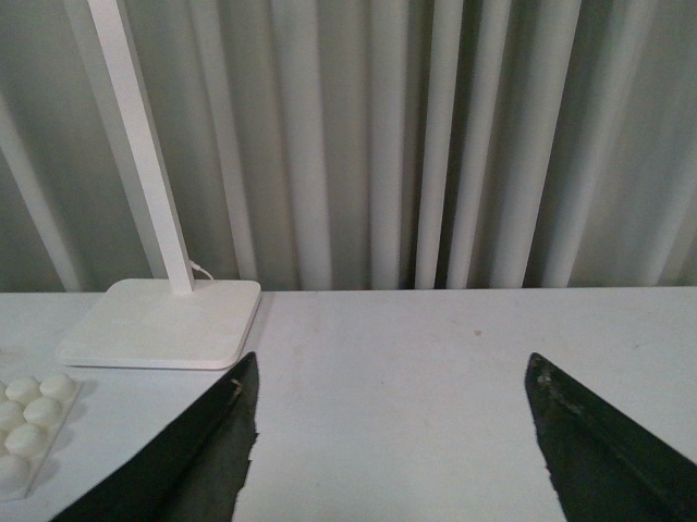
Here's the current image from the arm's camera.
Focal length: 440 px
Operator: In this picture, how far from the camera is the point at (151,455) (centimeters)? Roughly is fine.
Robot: 7 cm
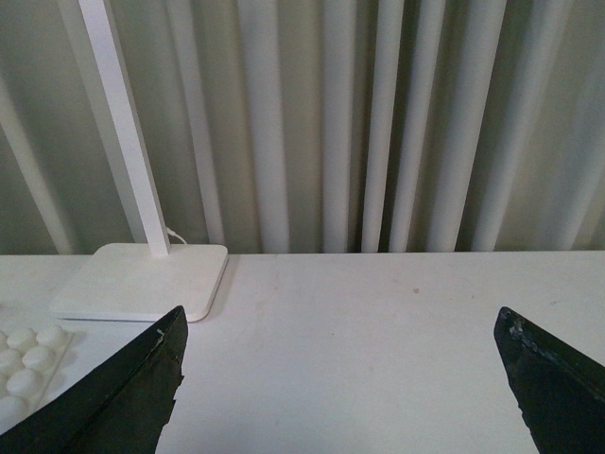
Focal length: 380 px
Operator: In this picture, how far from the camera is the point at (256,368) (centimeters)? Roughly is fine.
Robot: 41 cm
